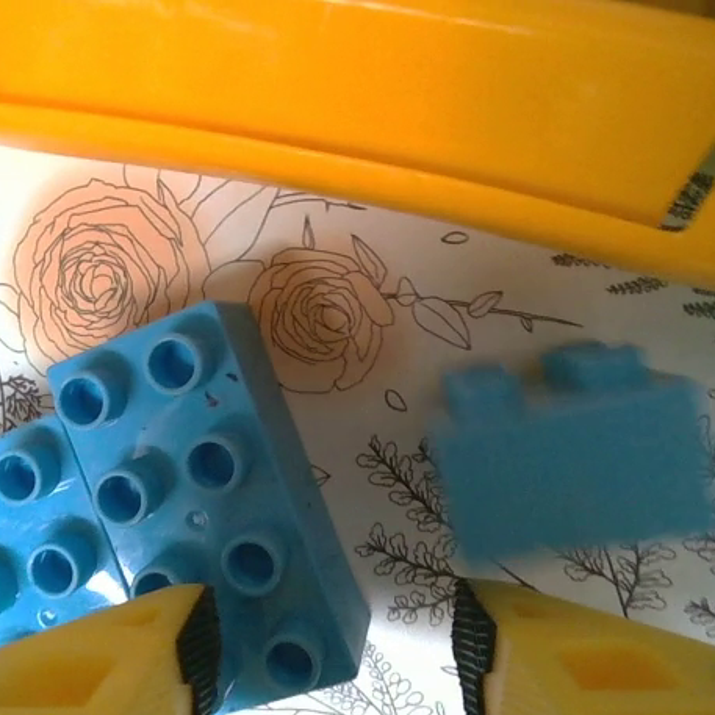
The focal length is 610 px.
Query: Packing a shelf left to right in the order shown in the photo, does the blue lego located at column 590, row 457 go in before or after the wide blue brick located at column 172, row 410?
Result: after
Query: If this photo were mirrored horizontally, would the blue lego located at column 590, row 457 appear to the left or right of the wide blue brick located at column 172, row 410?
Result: left
